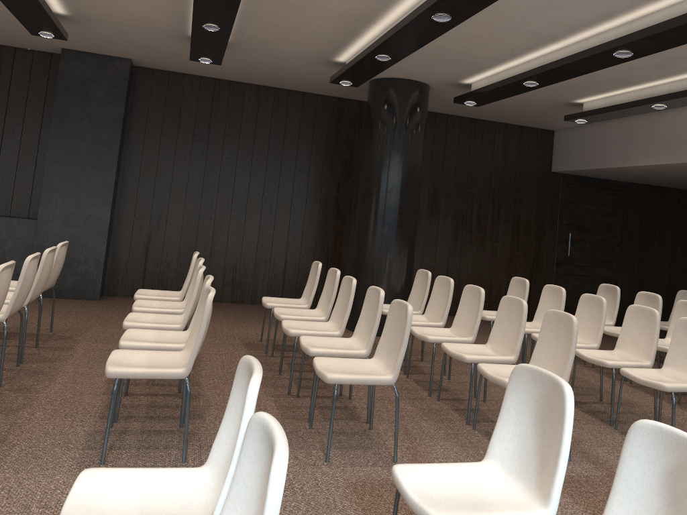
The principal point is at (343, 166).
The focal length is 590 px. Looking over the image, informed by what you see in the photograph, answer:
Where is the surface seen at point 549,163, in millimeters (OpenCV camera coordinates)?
(3425, -46, 9793)

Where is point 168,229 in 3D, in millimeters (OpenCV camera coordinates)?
(-2424, 870, 8125)

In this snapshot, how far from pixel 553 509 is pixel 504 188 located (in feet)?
25.6

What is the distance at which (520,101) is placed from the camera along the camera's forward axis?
7.92 m

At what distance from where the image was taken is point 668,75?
6.00 metres

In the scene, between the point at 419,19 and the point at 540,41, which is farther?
the point at 540,41

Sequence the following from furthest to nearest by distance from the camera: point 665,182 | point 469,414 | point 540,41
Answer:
point 665,182 → point 540,41 → point 469,414

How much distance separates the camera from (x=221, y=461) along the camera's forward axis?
201 centimetres

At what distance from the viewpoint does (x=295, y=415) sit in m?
4.07

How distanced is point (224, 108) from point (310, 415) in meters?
5.31

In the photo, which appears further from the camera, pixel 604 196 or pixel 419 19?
pixel 604 196

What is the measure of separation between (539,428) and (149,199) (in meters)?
6.78

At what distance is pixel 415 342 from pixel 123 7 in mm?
4806

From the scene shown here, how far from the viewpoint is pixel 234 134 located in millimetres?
8430

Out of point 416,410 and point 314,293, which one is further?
point 314,293

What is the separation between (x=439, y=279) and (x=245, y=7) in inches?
128

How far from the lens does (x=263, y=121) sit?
855cm

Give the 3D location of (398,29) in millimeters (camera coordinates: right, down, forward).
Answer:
(443, -1103, 4711)

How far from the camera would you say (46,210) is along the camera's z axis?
290 inches

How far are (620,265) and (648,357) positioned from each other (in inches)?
228

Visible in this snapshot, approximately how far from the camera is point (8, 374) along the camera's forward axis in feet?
14.1

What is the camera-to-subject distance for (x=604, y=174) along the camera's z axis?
30.9 ft

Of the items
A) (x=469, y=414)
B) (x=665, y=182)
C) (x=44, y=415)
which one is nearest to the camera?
(x=44, y=415)
